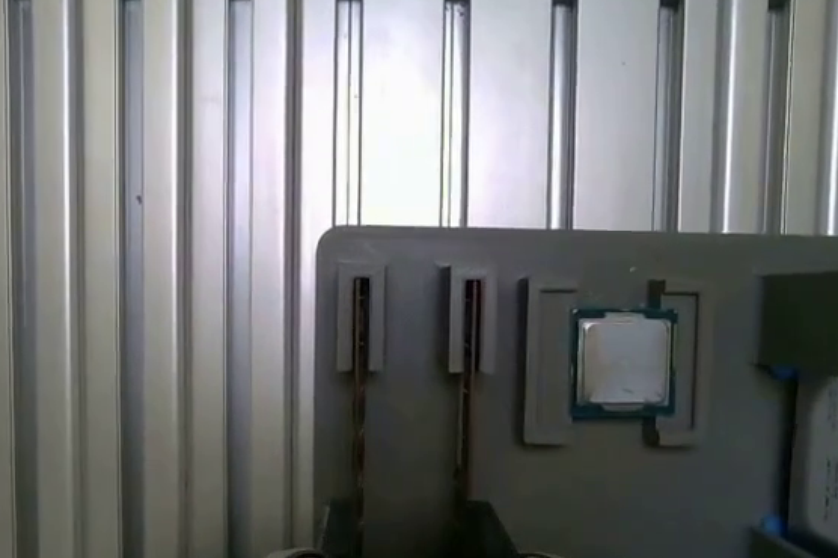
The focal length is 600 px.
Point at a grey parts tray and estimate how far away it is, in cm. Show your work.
Location: (669, 492)
Edges: (316, 418), (789, 426)
Span in the image = sqrt((789 - 316)^2 + (426 - 418)^2) = 473 px
Real span ≈ 17.1 cm
Distance from the camera = focal length * real span / span in the image = 600 * 17.1 / 473 = 21.7 cm
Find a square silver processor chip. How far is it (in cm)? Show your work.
Location: (623, 364)
Edges: (621, 411), (625, 313)
Span in the image = sqrt((625 - 621)^2 + (411 - 313)^2) = 98 px
Real span ≈ 3.3 cm
Distance from the camera = focal length * real span / span in the image = 600 * 3.3 / 98 = 20.2 cm
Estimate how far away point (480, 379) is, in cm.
21.1
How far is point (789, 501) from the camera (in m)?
0.215
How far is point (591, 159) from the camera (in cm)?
21.7
